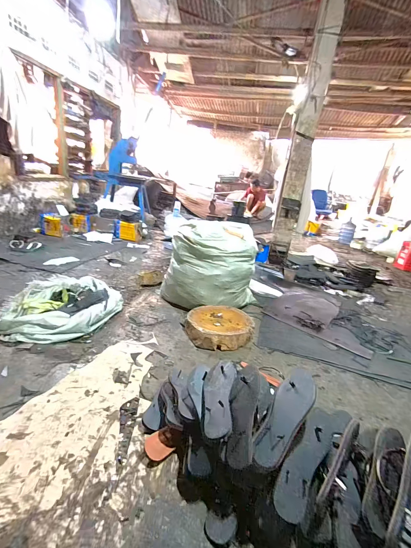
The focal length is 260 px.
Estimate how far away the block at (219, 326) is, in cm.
144.4
